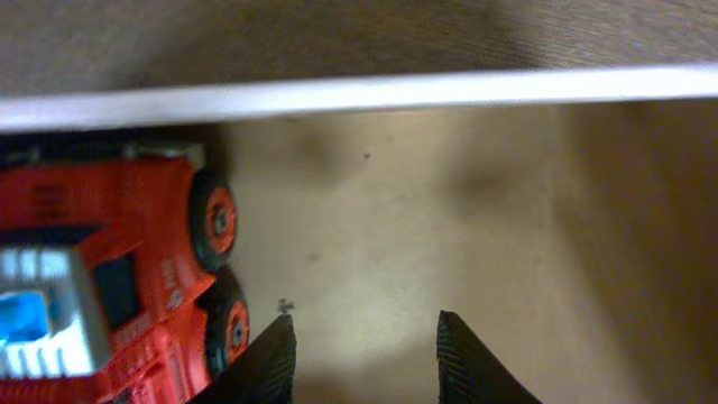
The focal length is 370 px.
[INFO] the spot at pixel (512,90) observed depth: 12.9 centimeters
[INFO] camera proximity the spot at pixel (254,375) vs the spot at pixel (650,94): The spot at pixel (254,375)
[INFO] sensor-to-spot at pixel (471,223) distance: 14.1 centimeters
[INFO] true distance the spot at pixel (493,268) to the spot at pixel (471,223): 2.1 centimeters
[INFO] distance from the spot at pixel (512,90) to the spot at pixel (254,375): 12.1 centimeters
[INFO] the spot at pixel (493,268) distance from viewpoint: 14.6 centimeters
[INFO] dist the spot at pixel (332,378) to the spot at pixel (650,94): 16.7 centimeters
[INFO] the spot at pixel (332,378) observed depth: 15.9 centimeters
